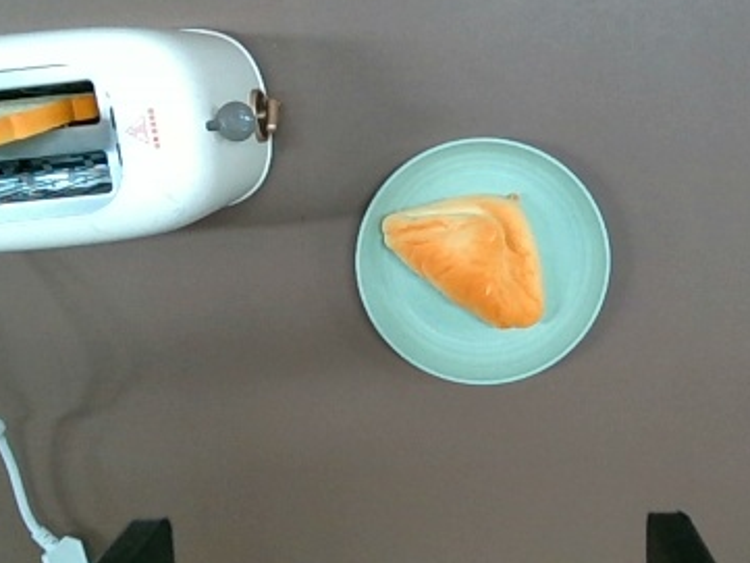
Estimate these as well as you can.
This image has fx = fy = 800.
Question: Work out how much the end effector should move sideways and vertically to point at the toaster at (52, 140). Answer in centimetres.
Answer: 24.3cm to the left / 6.8cm up

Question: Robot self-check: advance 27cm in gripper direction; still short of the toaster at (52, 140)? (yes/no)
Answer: yes

